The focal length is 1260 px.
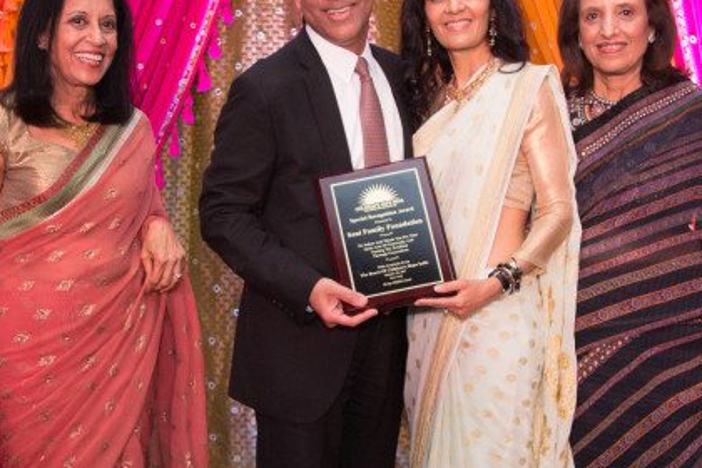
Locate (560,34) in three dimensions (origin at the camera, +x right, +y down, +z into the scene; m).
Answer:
(0.44, -0.42, 2.67)

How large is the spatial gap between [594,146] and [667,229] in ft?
0.75

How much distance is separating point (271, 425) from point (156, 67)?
7.76ft

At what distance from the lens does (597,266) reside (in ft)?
8.17

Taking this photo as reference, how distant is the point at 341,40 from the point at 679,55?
2.24 metres

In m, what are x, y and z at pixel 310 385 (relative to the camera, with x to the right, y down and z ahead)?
(-0.08, 0.30, 2.46)

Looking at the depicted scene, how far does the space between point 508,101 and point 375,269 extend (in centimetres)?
43

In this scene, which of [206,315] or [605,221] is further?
[206,315]

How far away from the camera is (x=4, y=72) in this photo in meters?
4.72

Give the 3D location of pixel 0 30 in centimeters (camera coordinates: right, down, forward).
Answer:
(-129, -74, 479)

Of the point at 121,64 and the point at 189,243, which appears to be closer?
the point at 121,64

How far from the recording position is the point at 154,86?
4.61m

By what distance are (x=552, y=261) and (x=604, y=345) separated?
0.20 m

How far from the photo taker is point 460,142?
8.10 ft

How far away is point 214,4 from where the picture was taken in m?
4.67

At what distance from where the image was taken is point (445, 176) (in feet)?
8.12

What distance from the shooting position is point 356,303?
2.32 metres

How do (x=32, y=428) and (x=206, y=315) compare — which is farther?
(x=206, y=315)

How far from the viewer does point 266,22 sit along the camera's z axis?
15.6ft

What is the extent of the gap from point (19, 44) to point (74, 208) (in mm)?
347

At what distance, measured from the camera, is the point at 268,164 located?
8.19ft
